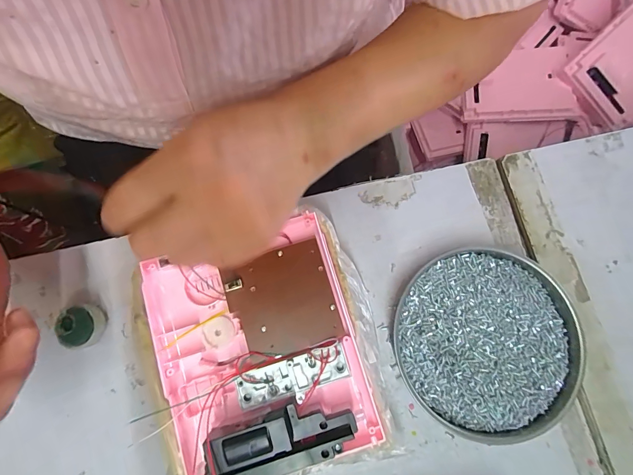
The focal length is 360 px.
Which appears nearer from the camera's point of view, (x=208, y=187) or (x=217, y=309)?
(x=208, y=187)

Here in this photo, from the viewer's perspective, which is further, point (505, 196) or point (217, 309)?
point (505, 196)

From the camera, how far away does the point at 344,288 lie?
25.6 centimetres

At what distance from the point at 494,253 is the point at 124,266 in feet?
0.990

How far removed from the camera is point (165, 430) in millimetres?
233

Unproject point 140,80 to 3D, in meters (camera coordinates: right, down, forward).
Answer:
(-0.103, -0.092, 0.205)

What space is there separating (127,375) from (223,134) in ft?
0.698

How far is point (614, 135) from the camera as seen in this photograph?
1.033ft

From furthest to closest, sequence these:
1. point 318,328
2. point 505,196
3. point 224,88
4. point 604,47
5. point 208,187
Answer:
point 604,47
point 505,196
point 318,328
point 224,88
point 208,187

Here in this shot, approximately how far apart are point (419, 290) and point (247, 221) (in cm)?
16.0

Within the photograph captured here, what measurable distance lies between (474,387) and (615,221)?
0.182 meters

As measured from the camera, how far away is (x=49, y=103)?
0.217 metres

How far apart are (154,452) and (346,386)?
154mm

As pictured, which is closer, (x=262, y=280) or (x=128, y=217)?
(x=128, y=217)

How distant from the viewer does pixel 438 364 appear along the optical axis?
277 millimetres

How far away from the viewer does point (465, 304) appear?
27.9cm

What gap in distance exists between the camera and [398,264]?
300 millimetres

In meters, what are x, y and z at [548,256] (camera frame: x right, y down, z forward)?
(0.189, 0.015, 0.296)

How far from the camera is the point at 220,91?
0.739ft

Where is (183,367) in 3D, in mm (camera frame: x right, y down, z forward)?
(-94, 92, 250)

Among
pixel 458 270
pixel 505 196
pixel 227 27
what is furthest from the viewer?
pixel 505 196

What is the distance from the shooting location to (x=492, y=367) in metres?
0.277

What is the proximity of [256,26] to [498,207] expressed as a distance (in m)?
0.240
